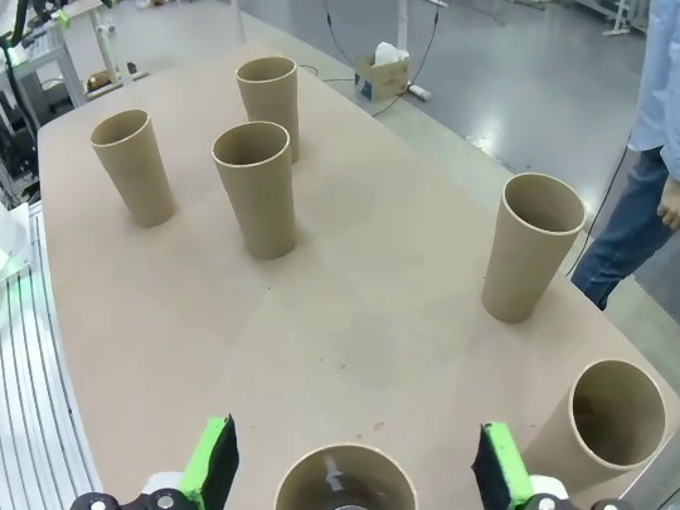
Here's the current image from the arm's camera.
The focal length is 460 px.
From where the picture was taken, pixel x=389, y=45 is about 2.62 meters away.
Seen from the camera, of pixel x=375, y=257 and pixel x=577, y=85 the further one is pixel x=577, y=85.
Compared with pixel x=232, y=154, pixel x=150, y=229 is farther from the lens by 0.11 meters.
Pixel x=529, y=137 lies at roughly 2.35 meters from the camera.
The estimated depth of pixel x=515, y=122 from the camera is 2.45 meters.
